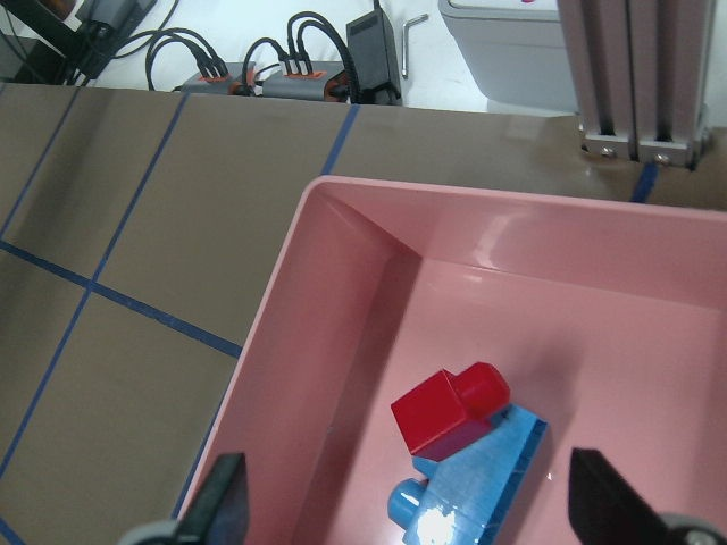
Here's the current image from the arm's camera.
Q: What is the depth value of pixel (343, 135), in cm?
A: It's 45.7cm away.
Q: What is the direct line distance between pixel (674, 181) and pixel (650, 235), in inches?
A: It comes to 4.2in.
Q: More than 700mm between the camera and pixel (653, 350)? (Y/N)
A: N
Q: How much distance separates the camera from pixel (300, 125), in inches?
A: 19.2in from the camera.
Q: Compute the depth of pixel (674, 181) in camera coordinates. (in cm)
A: The depth is 30.8cm.
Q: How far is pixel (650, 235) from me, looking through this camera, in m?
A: About 0.228m.
